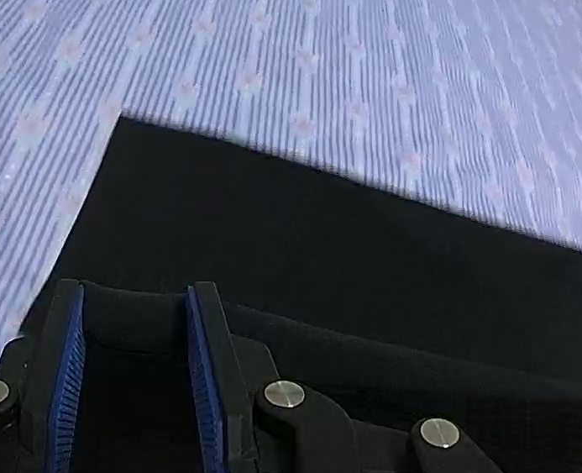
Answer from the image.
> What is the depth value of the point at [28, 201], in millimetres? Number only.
307
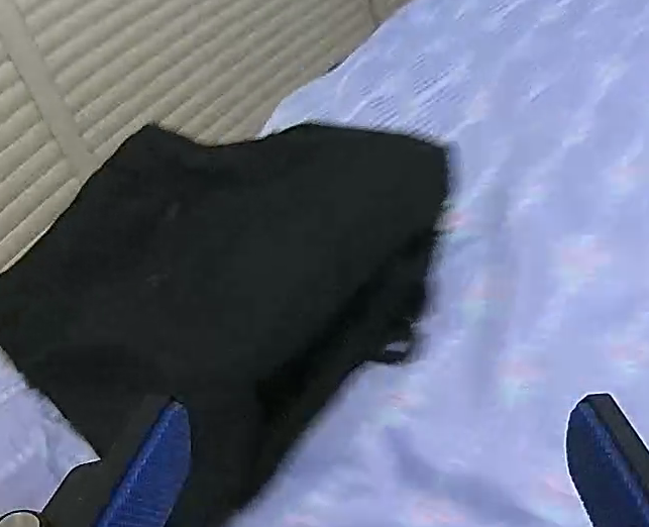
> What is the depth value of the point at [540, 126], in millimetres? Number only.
437
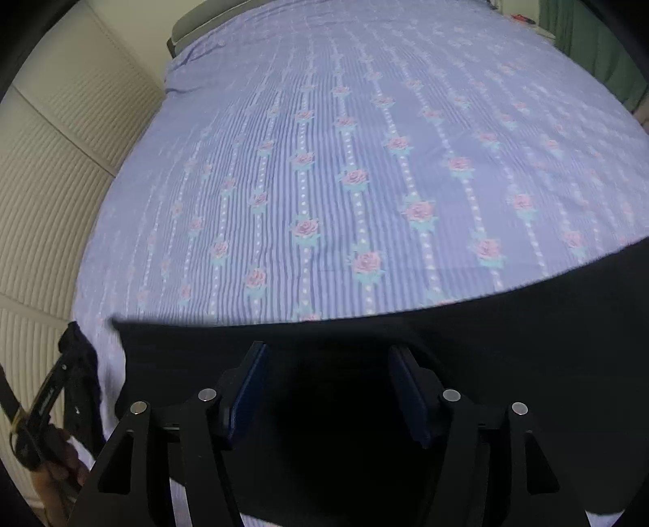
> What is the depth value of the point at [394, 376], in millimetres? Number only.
96
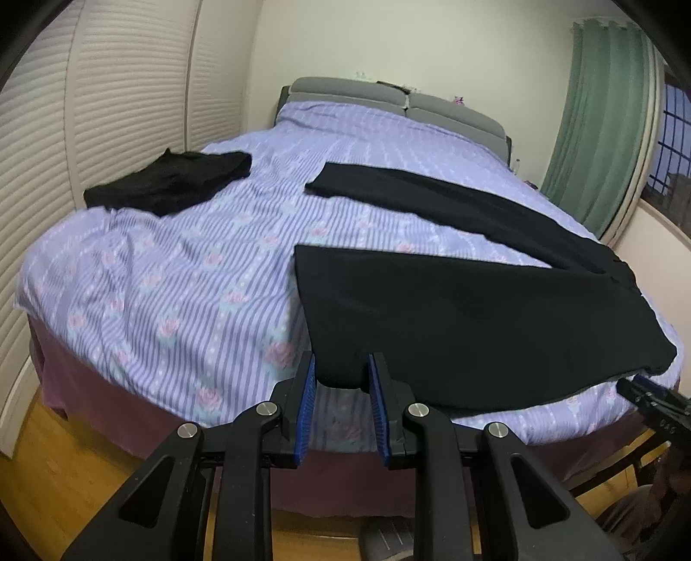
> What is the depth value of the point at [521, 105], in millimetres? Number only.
1540
